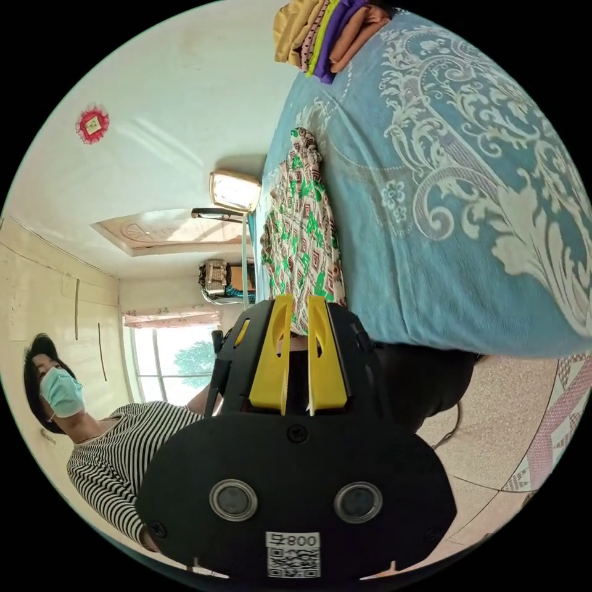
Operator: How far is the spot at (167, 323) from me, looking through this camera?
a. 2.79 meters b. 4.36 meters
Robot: a.
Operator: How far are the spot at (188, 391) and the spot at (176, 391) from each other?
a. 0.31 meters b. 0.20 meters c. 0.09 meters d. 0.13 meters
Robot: a.
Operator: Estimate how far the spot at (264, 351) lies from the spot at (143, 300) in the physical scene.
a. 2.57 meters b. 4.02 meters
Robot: b.
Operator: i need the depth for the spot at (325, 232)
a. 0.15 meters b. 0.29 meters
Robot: b.
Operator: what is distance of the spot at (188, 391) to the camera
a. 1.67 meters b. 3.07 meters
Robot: b.
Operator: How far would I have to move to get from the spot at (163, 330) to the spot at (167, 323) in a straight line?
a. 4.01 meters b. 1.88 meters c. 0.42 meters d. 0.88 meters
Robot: c.
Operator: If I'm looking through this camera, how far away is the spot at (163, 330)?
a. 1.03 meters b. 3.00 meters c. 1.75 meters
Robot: b.
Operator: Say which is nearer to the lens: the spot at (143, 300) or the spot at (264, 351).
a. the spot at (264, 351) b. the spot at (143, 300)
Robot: a.
